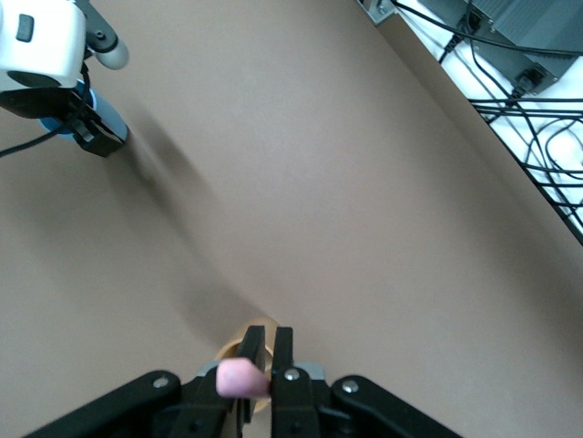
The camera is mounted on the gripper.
[request] Please estimate how far the spot at (286, 82) lies from the pink chopstick at pixel (239, 377).
[reply] roughly 49.7 cm
[request] Can you tell how far the pink chopstick at pixel (239, 377) is from the camera?
[reply] roughly 11.5 cm
[request] camera to the spot at (460, 220) distance pls
[reply] roughly 51.4 cm
[request] Estimate depth: the spot at (286, 82).
[reply] roughly 53.8 cm
[request] I want to know how far the spot at (444, 290) is from the camera.
[reply] roughly 50.8 cm
